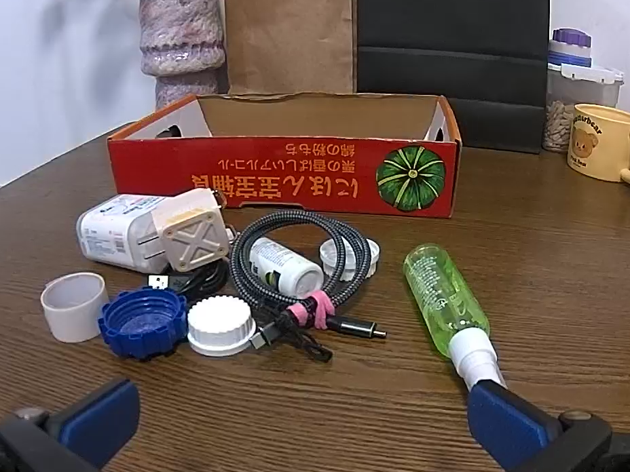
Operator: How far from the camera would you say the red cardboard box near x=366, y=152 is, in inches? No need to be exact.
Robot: 16 in or so.
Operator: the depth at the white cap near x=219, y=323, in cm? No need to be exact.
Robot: Its depth is about 28 cm.
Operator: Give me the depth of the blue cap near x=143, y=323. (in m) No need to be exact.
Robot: It's roughly 0.29 m from the lens.
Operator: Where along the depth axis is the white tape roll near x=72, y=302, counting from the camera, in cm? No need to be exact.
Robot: 32 cm or so.
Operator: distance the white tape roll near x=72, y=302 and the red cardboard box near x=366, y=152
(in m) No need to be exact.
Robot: Roughly 0.26 m in a straight line.
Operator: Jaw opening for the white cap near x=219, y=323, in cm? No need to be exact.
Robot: The white cap near x=219, y=323: about 4 cm.
